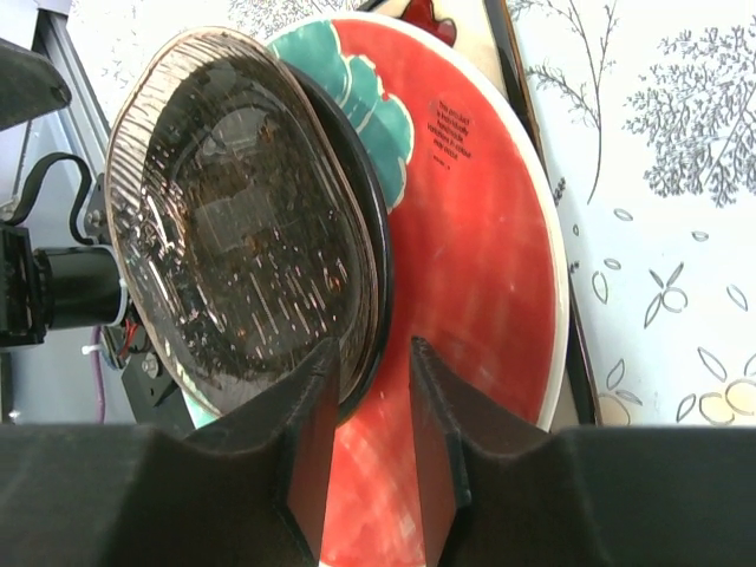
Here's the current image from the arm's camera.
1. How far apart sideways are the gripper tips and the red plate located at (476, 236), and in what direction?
Looks like 3.2 centimetres right.
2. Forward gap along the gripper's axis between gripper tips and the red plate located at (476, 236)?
2.5 centimetres from the fingertips.
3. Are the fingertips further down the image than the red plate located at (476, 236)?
Yes.
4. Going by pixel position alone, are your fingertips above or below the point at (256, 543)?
The fingertips appear above the point at (256, 543) in the 2D image.
